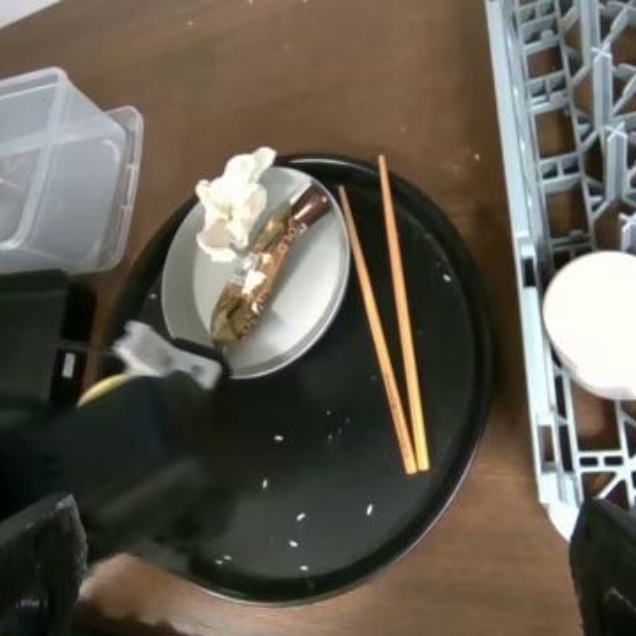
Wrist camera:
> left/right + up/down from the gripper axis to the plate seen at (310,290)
Go 0.4in left and 4.2in down.
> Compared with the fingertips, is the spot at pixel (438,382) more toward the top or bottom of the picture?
The spot at pixel (438,382) is closer to the top edge than the fingertips.
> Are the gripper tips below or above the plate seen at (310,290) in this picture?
In the picture, the gripper tips are below the plate seen at (310,290).
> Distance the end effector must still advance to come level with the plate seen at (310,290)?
14.6in along the approach axis.
